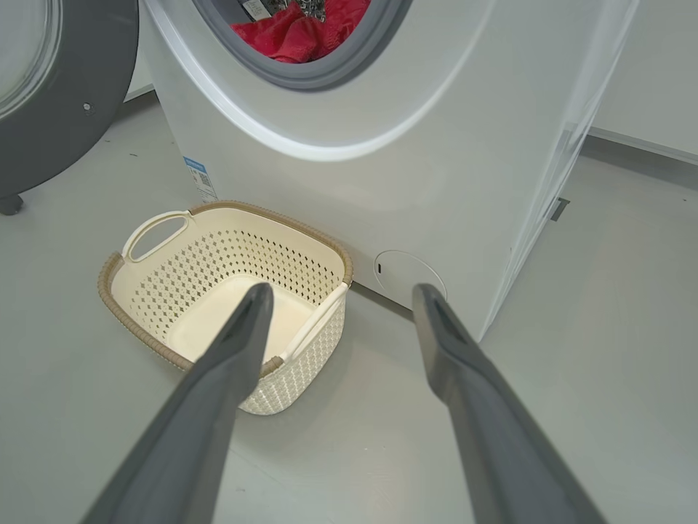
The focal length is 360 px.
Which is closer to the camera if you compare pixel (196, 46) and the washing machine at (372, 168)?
the washing machine at (372, 168)
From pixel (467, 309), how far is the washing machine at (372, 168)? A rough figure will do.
roughly 8 inches
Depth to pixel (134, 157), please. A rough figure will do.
roughly 40 inches
